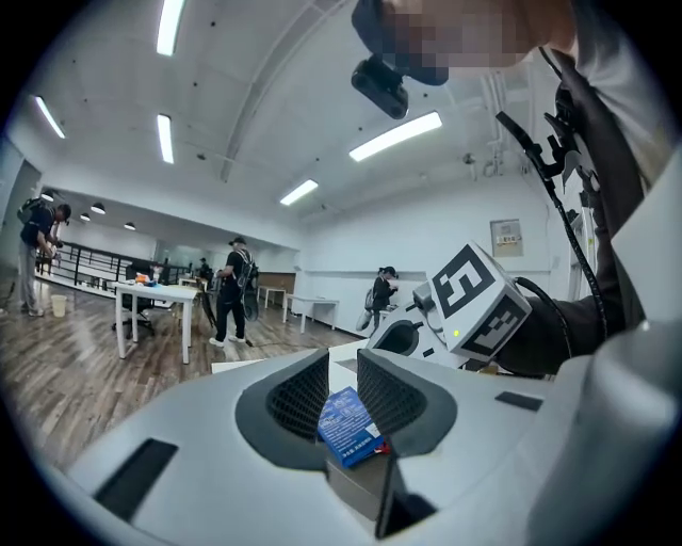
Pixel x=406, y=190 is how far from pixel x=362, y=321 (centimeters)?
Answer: It comes to 272.2cm.
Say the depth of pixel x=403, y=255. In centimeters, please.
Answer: The depth is 282.0cm.
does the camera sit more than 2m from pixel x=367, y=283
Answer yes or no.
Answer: Yes
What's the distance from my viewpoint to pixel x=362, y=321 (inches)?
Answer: Depth: 118.1in.
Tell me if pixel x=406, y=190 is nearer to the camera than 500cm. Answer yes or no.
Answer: Yes
